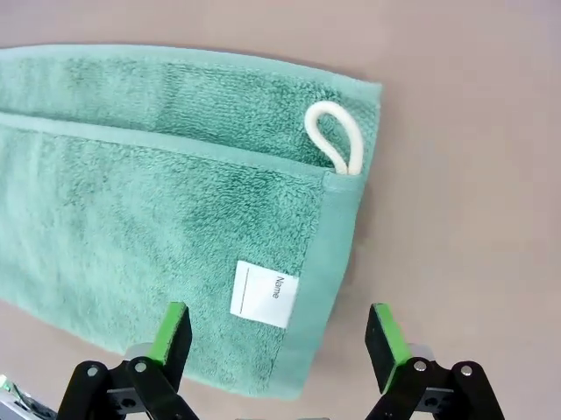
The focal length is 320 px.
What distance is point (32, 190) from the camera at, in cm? Around 15.8 cm.
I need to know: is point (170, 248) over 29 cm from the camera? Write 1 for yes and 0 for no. 0
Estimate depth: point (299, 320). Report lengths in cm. Around 16.9 cm.
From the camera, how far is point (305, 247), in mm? Around 153 mm.
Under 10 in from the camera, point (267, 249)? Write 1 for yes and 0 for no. 1
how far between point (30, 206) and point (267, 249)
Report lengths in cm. Around 16.0 cm.
